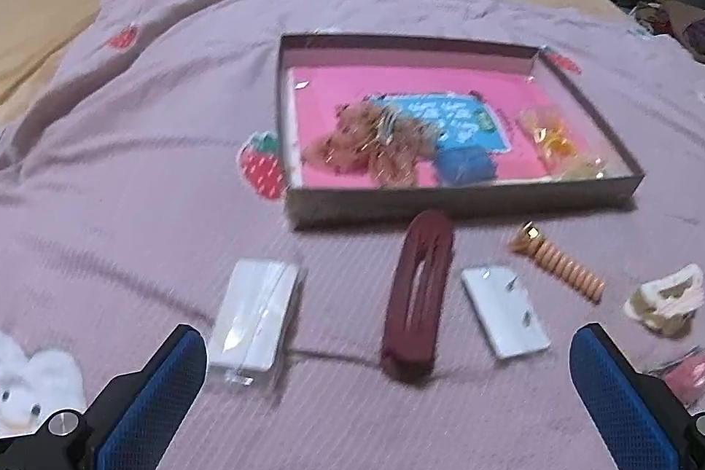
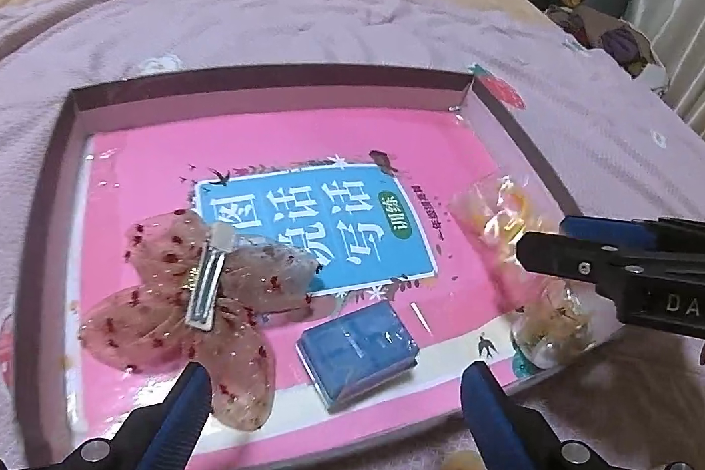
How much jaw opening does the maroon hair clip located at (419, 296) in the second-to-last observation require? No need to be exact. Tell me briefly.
Around 0.03 metres, I'd say.
